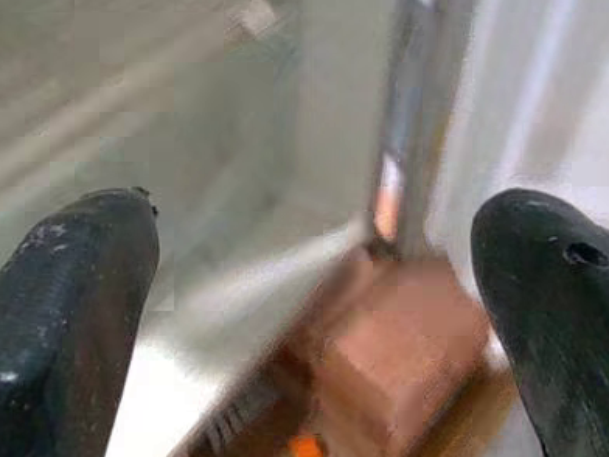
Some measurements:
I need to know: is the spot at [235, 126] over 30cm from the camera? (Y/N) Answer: Y
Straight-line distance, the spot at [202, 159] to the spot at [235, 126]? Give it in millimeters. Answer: Around 41mm
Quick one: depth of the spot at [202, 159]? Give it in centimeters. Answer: Around 50.6cm
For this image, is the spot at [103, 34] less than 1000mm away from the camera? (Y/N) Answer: Y
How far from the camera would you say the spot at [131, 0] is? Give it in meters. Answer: Around 0.421m
